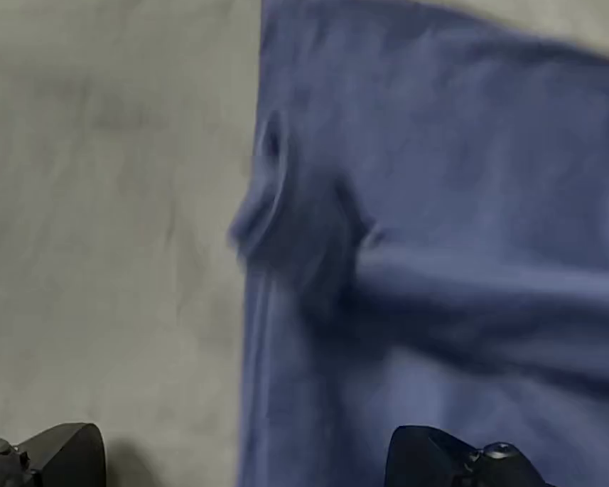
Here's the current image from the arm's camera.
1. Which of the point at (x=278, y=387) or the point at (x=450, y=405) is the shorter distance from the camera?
The point at (x=278, y=387) is closer.
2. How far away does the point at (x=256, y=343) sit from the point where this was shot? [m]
It's roughly 0.12m from the lens.
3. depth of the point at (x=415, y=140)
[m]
Approximately 0.17m.
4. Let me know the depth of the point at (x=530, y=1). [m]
Approximately 0.28m.
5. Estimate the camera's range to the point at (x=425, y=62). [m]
Estimated at 0.19m.
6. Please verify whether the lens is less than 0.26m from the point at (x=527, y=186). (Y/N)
Y
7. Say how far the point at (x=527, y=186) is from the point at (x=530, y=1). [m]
~0.24m
